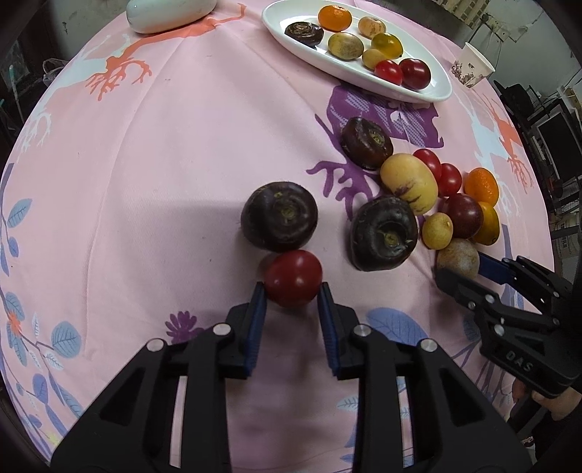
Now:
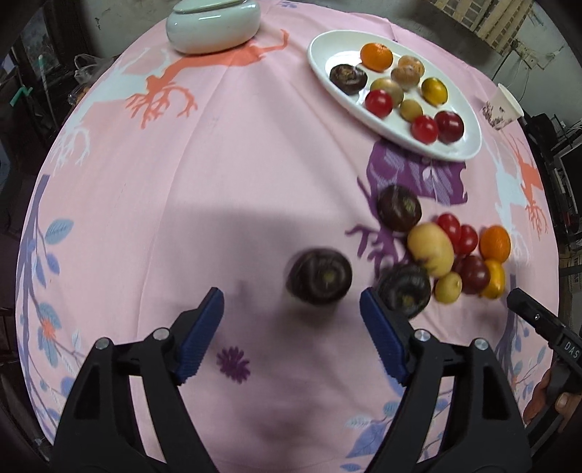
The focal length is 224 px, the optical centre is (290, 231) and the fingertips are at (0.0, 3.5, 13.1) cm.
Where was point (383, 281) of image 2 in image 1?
[358, 219]
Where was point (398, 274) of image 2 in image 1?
[374, 207]
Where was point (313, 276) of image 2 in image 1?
[268, 212]
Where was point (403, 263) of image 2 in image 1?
[379, 199]
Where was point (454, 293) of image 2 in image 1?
[445, 234]
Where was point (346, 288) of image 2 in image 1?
[312, 226]
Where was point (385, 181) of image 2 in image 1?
[348, 120]
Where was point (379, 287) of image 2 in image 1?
[354, 228]
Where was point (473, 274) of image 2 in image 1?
[463, 212]
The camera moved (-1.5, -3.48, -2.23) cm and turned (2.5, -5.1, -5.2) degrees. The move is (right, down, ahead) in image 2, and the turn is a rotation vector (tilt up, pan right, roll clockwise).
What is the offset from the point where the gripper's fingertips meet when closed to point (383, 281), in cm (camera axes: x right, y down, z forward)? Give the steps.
Same point in image 1: (358, 219)
Lens distortion: too large to triangulate
Depth ~ 15.0 cm
Right of the camera ~ 6.7 cm
Down from the camera ~ 3.6 cm
From the fingertips = (right, down, depth) - fingertips = (6.7, 3.6, 15.0) - (0.0, 3.5, 13.1) = (6.7, 0.1, 1.9) cm
Between the fingers? no
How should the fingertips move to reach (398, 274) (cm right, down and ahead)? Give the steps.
Same point in image 1: (374, 207)
Lens distortion: too large to triangulate
Depth ~ 14.4 cm
Right of the camera ~ 7.6 cm
Down from the camera ~ 3.1 cm
From the fingertips = (right, down, depth) - fingertips = (7.6, 3.1, 14.4) - (0.0, 3.5, 13.1) = (7.6, -0.4, 1.3) cm
Between the fingers? no
